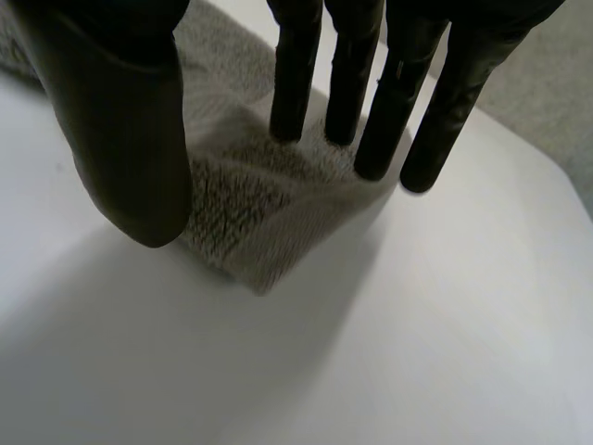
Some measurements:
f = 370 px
The camera is separated from the point at (560, 104) by 57 cm.
Measured in 3D, the distance from the point at (574, 57) to the point at (566, 149) is 14 cm.
The point at (574, 57) has a depth from the camera of 53 cm.
Of the point at (477, 177) and the point at (566, 149), the shallower in depth is the point at (477, 177).
The depth of the point at (578, 255) is 36 cm.
